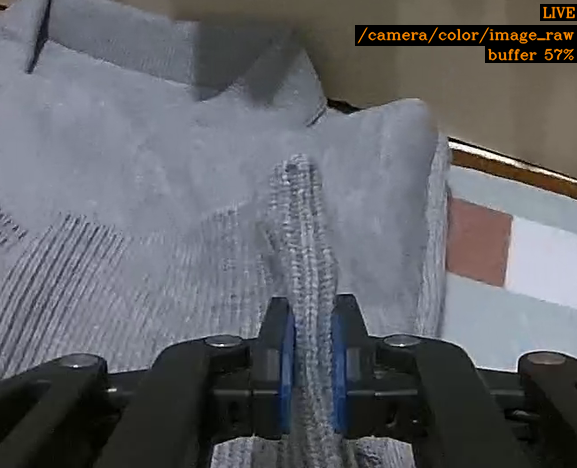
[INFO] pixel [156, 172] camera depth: 33.4 cm
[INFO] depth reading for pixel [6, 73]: 40.7 cm
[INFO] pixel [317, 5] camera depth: 41.5 cm
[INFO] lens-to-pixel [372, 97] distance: 44.0 cm
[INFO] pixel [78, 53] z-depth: 46.3 cm
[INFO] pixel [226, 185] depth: 33.7 cm
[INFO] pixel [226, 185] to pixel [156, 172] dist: 3.7 cm
